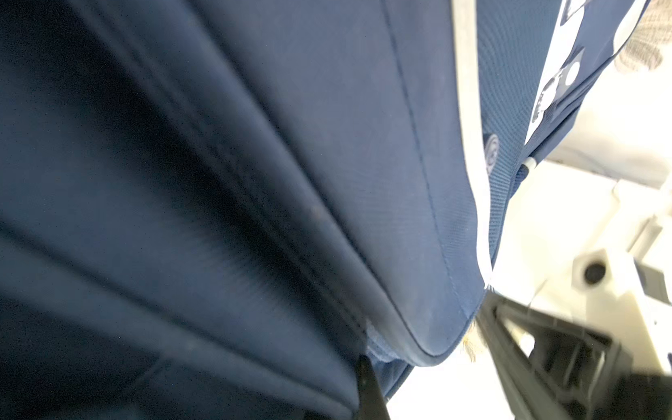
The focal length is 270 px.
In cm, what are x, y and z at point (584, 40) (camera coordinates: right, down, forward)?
(15.2, -9.7, 16.4)

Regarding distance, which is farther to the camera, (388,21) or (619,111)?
(619,111)

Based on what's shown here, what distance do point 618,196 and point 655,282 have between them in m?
0.231

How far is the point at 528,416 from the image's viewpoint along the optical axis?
15.4cm

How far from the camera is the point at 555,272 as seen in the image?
0.332 meters

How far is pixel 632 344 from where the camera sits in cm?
16.8

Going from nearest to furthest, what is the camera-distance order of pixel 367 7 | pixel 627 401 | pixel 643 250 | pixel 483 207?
pixel 367 7 < pixel 483 207 < pixel 627 401 < pixel 643 250

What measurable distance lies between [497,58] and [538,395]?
0.554 feet

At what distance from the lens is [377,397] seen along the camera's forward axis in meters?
0.075

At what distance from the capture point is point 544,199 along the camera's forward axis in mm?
398

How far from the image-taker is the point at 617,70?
0.349 meters

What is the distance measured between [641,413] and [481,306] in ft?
0.263

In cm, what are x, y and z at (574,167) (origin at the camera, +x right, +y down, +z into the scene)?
(42.0, -7.0, 46.9)

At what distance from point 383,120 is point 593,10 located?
169mm

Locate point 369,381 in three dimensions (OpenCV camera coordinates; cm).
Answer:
(1.0, 5.0, 8.3)

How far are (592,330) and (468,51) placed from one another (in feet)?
0.612

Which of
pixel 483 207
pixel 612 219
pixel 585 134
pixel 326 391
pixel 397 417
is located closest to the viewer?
pixel 326 391

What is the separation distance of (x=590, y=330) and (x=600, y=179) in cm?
33.0

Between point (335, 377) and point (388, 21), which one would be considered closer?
point (388, 21)

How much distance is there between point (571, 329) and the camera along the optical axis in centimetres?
16.0

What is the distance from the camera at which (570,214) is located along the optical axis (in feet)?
1.200

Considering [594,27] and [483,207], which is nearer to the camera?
[483,207]

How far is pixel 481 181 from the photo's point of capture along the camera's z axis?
0.093 m
